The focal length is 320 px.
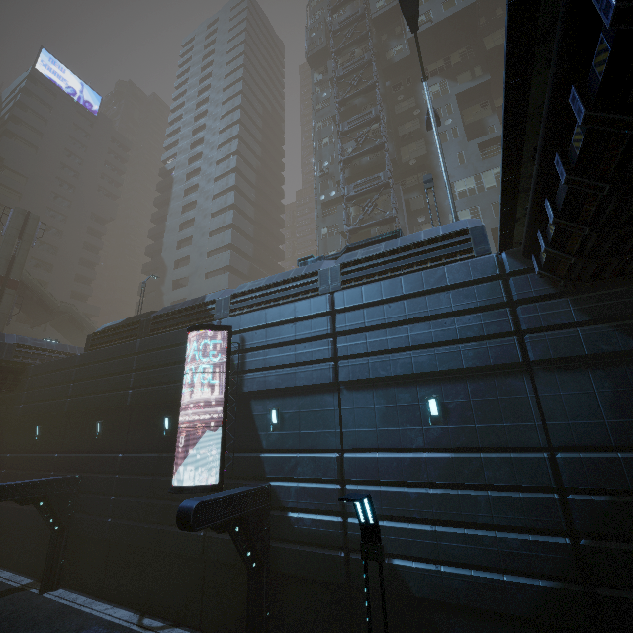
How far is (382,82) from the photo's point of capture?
32562mm

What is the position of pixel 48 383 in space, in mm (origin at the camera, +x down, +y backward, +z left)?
(4459, -21141, 17870)

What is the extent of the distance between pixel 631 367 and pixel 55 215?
67999mm

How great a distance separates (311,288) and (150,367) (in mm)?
9897

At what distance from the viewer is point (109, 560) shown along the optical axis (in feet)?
47.4

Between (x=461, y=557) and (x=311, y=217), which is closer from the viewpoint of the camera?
(x=461, y=557)

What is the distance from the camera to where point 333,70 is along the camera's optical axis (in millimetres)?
34719

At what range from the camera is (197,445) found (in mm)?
13984

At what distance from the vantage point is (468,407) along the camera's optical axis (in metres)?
9.55

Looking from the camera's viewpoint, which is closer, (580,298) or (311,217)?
(580,298)

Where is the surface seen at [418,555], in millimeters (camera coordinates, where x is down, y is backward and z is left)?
(6698, -8875, -2871)

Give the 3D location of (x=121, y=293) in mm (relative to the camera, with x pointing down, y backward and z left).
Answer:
(-5673, -77250, 47678)

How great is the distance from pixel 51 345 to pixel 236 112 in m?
40.0

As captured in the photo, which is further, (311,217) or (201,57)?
(311,217)

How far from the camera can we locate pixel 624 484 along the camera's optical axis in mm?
7422

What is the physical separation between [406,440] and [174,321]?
1346 centimetres

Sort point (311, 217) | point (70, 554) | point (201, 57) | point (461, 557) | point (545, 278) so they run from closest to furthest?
point (461, 557), point (545, 278), point (70, 554), point (201, 57), point (311, 217)

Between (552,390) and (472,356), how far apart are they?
7.03 feet

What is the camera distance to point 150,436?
50.9ft

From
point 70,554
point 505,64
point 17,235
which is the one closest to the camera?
point 505,64

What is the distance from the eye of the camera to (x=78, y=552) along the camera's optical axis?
1551cm

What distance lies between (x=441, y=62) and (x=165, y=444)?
40755 millimetres

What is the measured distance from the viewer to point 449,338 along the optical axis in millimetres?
10164
